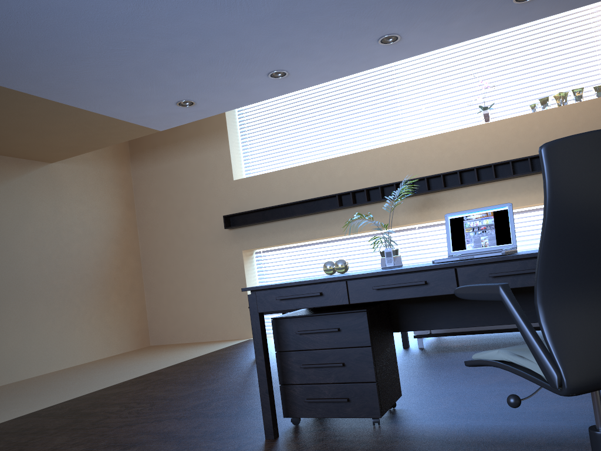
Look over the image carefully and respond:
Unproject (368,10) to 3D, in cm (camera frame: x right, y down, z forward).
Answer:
(57, -191, 434)

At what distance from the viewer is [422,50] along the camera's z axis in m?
5.34

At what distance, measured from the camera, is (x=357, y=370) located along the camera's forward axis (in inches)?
118

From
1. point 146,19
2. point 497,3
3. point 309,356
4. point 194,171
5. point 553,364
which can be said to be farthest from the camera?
point 194,171

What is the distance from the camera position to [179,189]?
29.0 ft

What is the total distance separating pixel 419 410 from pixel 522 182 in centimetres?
429

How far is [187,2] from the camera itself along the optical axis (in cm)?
386

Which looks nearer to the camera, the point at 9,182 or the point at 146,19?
the point at 146,19

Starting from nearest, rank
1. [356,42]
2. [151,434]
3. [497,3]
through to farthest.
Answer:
1. [151,434]
2. [497,3]
3. [356,42]

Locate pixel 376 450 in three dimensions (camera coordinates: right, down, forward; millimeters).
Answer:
(385, 1067, 2633)

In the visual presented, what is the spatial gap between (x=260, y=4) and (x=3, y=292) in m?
5.19

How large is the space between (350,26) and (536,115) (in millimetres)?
3161

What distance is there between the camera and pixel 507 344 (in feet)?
16.3

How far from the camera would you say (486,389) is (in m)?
3.50

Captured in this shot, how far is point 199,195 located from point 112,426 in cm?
529

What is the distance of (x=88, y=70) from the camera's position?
15.7 feet

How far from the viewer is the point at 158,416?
12.9ft

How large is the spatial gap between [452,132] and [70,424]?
5564 mm

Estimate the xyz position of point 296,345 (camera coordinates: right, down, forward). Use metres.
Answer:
(-0.02, 0.65, 3.18)

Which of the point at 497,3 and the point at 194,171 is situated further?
the point at 194,171

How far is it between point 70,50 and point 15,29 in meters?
0.49

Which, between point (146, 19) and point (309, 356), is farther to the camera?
point (146, 19)

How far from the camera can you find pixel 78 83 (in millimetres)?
5038
